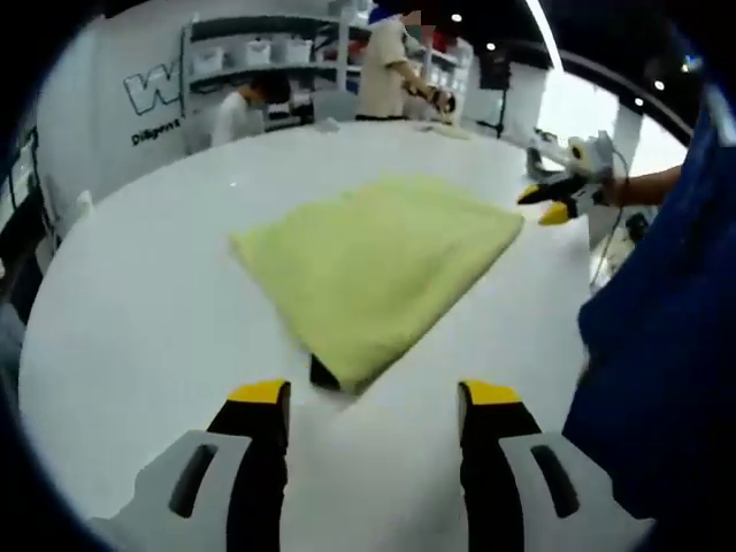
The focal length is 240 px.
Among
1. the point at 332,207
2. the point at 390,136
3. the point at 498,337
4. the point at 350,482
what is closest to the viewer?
the point at 350,482

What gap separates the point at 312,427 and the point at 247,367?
0.058m

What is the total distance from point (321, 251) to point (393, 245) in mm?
64

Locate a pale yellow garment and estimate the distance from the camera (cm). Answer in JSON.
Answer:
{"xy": [374, 255], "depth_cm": 20.5}

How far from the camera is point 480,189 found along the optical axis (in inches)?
12.60

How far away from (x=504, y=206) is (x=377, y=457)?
0.312 m

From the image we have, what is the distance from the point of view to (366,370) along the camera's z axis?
129 mm

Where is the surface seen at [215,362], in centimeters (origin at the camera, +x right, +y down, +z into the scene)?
(-10.7, 5.9, 13.3)

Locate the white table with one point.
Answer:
(138, 311)

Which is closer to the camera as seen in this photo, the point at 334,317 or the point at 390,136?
the point at 334,317

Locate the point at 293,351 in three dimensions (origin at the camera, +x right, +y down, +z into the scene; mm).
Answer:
(-50, 47, 142)

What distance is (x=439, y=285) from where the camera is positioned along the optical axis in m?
0.177

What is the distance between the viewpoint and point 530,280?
182 mm

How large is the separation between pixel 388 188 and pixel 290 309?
22.2 centimetres

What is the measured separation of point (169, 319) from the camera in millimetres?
158

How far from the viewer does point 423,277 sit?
7.22 inches

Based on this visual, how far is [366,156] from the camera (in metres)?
0.441

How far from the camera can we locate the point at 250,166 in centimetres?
47.7

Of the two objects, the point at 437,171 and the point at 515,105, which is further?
the point at 515,105
